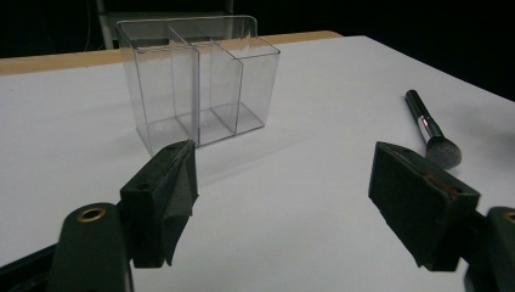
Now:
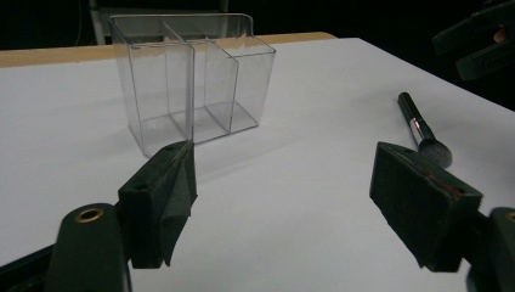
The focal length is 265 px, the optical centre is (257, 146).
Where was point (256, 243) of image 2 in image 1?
[263, 244]
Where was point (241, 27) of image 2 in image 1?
[245, 28]
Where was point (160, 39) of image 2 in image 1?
[166, 42]
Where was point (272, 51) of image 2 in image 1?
[277, 52]
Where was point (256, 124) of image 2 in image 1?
[262, 125]
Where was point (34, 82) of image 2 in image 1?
[45, 87]
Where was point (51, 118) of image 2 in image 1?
[62, 122]
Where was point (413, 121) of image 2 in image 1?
[421, 118]
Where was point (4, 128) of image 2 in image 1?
[18, 133]
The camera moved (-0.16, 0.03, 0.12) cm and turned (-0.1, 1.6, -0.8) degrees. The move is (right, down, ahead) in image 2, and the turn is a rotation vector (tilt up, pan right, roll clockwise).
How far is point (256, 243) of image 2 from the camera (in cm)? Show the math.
Same point in image 1: (263, 244)
Lens distortion: small
Without the rotation = (263, 244) rotated by (0.1, -1.6, 0.8) degrees = (254, 243)
Disparity in x = 254 − 256 = -2 px, too small to triangulate
Estimated depth ≈ 18.8 cm
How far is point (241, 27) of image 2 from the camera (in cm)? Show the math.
Same point in image 1: (245, 28)
Lens distortion: small
Without the rotation = (245, 28) rotated by (0.1, -1.6, 0.8) degrees = (239, 27)
Disparity in x = 239 − 241 = -2 px, too small to triangulate
Estimated depth ≈ 26.6 cm
